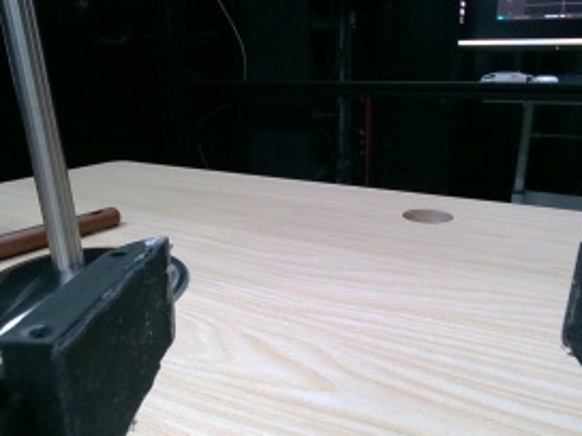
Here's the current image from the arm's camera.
1. What distance separates point (x=476, y=366) from the camera?
A) 99 cm
B) 47 cm
C) 210 cm
D) 22 cm
D) 22 cm
2. Find the depth of point (x=142, y=278).
A) 16 cm
B) 8 cm
B) 8 cm
3. Check whether the distance from the camera to point (x=65, y=315) is below 4 cm.
A) Yes
B) No
B) No
4. Let me know the depth of point (x=555, y=417).
A) 8 cm
B) 19 cm
B) 19 cm
5. Compute the depth of point (x=131, y=362) in camera coordinates.
A) 12 cm
B) 18 cm
C) 6 cm
D) 8 cm
D) 8 cm
6. Can you tell how far point (x=561, y=259) is from the camera?
A) 59 cm
B) 102 cm
C) 20 cm
D) 34 cm
D) 34 cm
